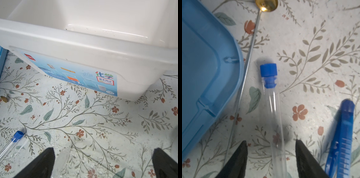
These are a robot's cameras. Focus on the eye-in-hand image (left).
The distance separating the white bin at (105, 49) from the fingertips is 8.4 centimeters.
